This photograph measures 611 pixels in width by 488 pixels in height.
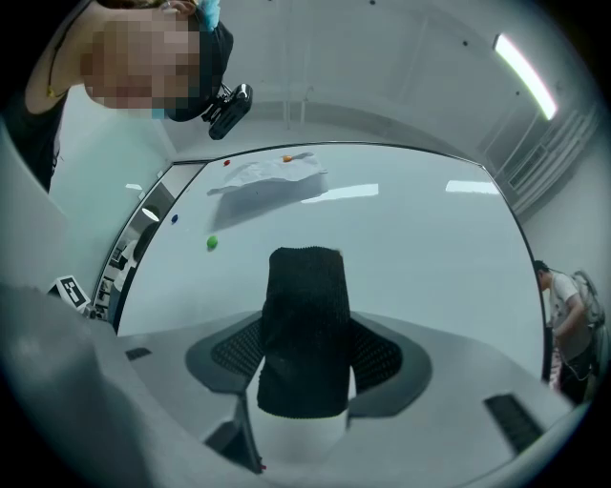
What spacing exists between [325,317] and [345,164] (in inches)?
15.95

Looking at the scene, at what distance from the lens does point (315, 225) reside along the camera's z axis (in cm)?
27.9

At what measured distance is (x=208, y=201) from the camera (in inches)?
15.73

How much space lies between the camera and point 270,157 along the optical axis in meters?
0.47

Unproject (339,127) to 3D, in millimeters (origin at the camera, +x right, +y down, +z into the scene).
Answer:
(360, -1194, 1255)

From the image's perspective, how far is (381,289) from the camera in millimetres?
197

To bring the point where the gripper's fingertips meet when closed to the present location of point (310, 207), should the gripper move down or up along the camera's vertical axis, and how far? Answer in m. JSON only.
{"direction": "up", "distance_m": 0.126}

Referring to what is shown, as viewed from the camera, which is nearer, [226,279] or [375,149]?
[226,279]

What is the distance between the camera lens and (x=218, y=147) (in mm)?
1318

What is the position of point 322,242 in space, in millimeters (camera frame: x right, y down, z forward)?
(31, 3, 257)

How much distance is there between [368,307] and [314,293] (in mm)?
145

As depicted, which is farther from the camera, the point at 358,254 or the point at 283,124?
the point at 283,124

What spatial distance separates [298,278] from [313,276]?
1.0cm

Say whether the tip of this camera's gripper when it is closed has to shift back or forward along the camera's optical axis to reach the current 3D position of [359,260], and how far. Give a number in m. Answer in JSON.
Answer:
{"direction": "forward", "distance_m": 0.120}

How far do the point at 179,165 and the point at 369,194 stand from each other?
2.23 m

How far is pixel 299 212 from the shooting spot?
304 millimetres

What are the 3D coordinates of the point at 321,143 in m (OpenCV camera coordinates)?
(0.059, -0.357, 0.465)

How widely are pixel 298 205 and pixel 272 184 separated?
0.12m

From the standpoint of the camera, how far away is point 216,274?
0.26 m

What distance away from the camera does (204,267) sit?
274mm

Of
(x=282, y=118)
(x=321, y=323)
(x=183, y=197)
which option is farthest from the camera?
(x=282, y=118)

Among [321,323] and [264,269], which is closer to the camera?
[321,323]

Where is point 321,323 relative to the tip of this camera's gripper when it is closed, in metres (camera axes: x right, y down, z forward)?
(0.018, 0.001, -0.021)

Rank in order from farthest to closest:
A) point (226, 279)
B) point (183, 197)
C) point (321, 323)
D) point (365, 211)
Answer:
point (183, 197), point (365, 211), point (226, 279), point (321, 323)

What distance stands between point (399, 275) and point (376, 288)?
0.04 meters

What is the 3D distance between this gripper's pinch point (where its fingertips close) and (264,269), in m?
0.16

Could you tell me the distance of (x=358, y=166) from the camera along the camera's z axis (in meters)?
0.36
